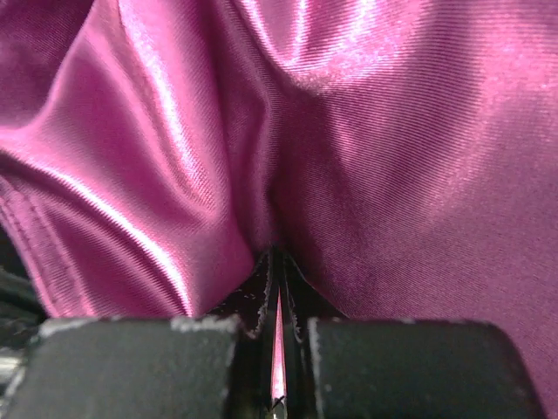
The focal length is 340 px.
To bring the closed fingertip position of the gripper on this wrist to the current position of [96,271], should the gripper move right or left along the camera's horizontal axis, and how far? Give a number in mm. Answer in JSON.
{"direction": "left", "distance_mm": 46}

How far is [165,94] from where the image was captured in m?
0.098

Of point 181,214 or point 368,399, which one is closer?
point 368,399

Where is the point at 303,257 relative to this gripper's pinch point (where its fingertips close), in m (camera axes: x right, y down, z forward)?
(0.009, -0.004, -0.027)

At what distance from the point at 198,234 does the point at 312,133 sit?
4.5 centimetres

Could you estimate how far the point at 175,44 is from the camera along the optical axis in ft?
0.312

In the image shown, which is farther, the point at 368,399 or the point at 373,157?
the point at 373,157

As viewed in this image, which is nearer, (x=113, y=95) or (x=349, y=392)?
(x=349, y=392)

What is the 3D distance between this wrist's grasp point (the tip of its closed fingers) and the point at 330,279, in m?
0.036

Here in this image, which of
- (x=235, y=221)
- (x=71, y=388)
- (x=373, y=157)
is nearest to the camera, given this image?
(x=71, y=388)

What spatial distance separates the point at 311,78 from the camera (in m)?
0.090

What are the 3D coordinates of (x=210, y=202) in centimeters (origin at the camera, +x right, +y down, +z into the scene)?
(-2.2, -0.3, 10.6)

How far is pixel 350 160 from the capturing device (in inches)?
3.81

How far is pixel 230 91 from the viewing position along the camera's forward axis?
104mm

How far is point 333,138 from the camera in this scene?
0.318 ft

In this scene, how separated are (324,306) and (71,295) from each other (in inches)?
2.42

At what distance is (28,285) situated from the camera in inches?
3.11

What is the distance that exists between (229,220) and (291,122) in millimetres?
37

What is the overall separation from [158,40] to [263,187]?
0.175 ft

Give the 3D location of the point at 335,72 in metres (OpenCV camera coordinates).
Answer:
(0.013, -0.036, 0.087)

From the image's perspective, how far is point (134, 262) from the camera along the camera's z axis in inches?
3.57

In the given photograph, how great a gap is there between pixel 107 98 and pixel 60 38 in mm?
24

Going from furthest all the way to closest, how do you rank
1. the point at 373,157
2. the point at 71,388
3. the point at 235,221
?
the point at 235,221, the point at 373,157, the point at 71,388

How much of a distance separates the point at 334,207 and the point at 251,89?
0.143ft

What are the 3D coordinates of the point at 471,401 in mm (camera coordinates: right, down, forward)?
(16, 16, 28)

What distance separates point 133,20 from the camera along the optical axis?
3.70 inches
